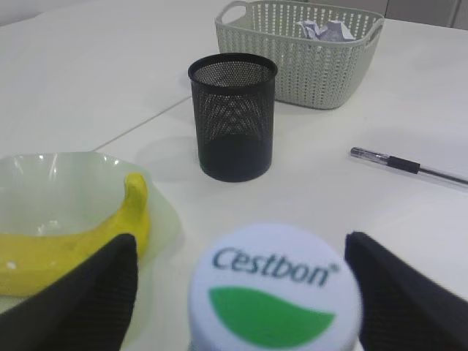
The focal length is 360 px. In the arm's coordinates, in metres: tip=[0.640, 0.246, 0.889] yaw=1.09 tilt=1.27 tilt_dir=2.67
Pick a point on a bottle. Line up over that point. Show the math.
Bottle: at (272, 288)
Going straight down, the gripper lands: below the image
Gap right in the image ≈ 0.005 m
Gap up in the image ≈ -0.038 m (measured parallel to the ground, though from here the point appears above the landing spot)
Image right, in the arm's axes = (cos(yaw), sin(yaw)) = (cos(1.09), sin(1.09)) = (0.462, 0.887)
Image up, in the arm's axes = (-sin(yaw), cos(yaw)) = (-0.887, 0.462)
Move = gap right × image right + gap up × image up = 0.005 × (0.462, 0.887) + (-0.038) × (-0.887, 0.462) = (0.036, -0.013) m
Target = tip + move = (0.640, 0.246) + (0.036, -0.013) = (0.676, 0.233) m
Length of the move = √(0.036² + (-0.013)²) = 0.038 m
Lined up before the move (within 0.02 m)? 0.038 ≥ 0.02, so no
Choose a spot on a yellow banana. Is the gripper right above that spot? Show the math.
Yellow banana: at (33, 261)
Going straight down, the gripper lands: below the image
Gap right in the image ≈ -0.141 m
Gap up in the image ≈ 0.075 m
Image right, in the arm's axes = (cos(yaw), sin(yaw)) = (cos(1.09), sin(1.09)) = (0.462, 0.887)
Image up, in the arm's axes = (-sin(yaw), cos(yaw)) = (-0.887, 0.462)
Move = gap right × image right + gap up × image up = -0.141 × (0.462, 0.887) + 0.075 × (-0.887, 0.462) = (-0.132, -0.090) m
Target = tip + move = (0.640, 0.246) + (-0.132, -0.090) = (0.508, 0.156) m
Length of the move = √((-0.132)² + (-0.090)²) = 0.160 m
Lined up (within 0.02 m)? 0.160 ≥ 0.02, so no
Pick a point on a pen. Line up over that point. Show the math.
Pen: at (395, 162)
Going straight down, the gripper lands: below the image
Gap right in the image ≈ 0.159 m
Gap up in the image ≈ 0.217 m
Image right, in the arm's axes = (cos(yaw), sin(yaw)) = (cos(1.09), sin(1.09)) = (0.462, 0.887)
Image up, in the arm's axes = (-sin(yaw), cos(yaw)) = (-0.887, 0.462)
Move = gap right × image right + gap up × image up = 0.159 × (0.462, 0.887) + 0.217 × (-0.887, 0.462) = (-0.119, 0.241) m
Target = tip + move = (0.640, 0.246) + (-0.119, 0.241) = (0.521, 0.487) m
Length of the move = √((-0.119)² + 0.241²) = 0.269 m
Lined up before the move (within 0.02 m)? 0.269 ≥ 0.02, so no
